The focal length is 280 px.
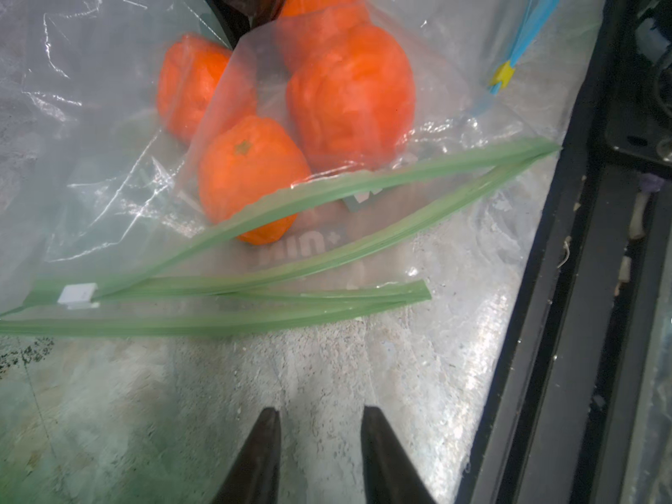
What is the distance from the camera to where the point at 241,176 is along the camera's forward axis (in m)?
0.14

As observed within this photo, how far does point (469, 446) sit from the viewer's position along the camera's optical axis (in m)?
0.14

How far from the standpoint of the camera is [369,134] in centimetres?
15.1

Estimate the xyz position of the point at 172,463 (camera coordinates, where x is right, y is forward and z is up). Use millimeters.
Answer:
(-91, 151, -111)

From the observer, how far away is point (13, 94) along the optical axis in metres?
0.26

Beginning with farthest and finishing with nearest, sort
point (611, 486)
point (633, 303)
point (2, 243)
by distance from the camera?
point (2, 243)
point (633, 303)
point (611, 486)

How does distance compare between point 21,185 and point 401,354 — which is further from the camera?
point 21,185

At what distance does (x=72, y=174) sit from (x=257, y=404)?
0.23 metres

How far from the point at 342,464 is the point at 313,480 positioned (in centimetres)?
1.7

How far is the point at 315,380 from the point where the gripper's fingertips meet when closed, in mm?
66

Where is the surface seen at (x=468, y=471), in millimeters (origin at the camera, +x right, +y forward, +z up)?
(65, 142, -101)

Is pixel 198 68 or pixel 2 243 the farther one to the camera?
pixel 2 243

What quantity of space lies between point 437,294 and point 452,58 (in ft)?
0.56

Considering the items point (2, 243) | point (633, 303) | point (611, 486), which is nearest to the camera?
point (611, 486)

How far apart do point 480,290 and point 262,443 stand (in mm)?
143

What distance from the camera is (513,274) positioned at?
0.558 feet

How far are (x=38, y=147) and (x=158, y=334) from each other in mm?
205

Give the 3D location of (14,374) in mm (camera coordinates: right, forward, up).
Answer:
(-212, 173, -75)

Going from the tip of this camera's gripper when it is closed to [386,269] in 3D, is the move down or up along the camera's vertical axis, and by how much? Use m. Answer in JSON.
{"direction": "up", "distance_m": 0.041}

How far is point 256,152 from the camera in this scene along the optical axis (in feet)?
0.48

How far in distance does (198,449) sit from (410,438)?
0.12 metres

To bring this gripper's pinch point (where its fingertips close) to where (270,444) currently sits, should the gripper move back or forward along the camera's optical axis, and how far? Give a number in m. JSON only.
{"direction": "back", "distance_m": 0.022}

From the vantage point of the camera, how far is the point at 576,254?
170 mm

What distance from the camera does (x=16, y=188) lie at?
0.22 metres

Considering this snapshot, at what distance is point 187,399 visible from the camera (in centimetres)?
16.0

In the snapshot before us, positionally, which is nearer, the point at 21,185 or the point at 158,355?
the point at 158,355

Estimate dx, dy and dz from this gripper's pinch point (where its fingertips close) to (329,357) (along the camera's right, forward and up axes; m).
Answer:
(0.001, 0.067, -0.005)
